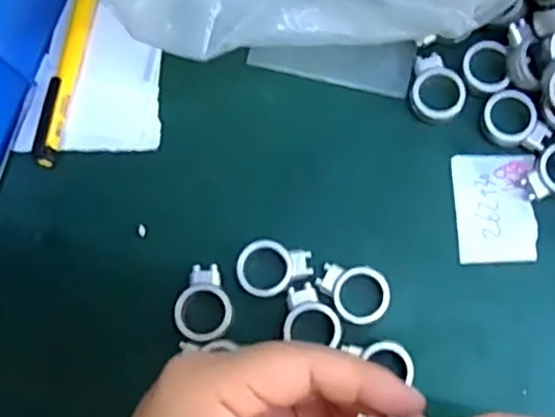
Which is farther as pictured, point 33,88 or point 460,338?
point 33,88

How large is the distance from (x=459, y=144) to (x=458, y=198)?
0.027m

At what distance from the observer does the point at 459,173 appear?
1.027 ft

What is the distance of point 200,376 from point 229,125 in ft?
0.500

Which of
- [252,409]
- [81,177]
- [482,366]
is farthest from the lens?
[81,177]

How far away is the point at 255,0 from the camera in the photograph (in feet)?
0.887

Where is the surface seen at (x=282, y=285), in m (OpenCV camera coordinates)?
(0.003, 0.035, 0.301)

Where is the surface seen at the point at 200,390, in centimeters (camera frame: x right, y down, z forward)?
(-2.3, 5.7, 20.7)

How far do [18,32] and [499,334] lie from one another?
263 millimetres

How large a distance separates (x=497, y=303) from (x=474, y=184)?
59mm

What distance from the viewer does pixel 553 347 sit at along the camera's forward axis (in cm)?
29.2

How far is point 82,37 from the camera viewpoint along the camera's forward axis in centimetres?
34.0

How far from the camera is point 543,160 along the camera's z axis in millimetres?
302

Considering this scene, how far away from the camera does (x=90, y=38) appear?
13.41 inches

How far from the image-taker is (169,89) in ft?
1.108

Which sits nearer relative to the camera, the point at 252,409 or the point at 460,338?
the point at 252,409

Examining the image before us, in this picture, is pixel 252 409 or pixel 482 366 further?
pixel 482 366

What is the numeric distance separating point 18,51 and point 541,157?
25.1cm

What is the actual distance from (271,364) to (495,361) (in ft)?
0.432

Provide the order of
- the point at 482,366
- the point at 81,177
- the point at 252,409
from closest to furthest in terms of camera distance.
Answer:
the point at 252,409 → the point at 482,366 → the point at 81,177

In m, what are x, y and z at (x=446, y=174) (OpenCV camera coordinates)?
(0.083, -0.016, 0.314)

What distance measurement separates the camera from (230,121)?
331 mm

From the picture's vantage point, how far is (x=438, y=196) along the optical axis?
312 millimetres
